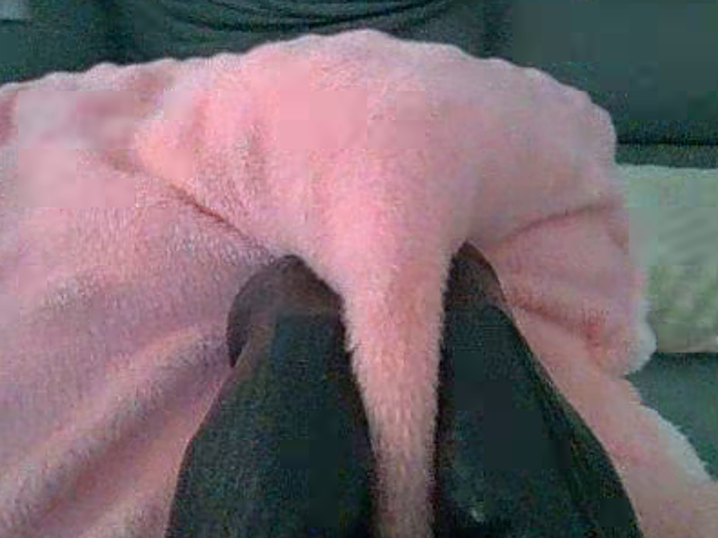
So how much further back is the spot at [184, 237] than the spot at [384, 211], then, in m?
0.029 metres
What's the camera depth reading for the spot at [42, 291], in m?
0.104 metres
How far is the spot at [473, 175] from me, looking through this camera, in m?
0.091 metres
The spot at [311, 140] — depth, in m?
0.091 metres
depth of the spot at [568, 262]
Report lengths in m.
0.122 metres
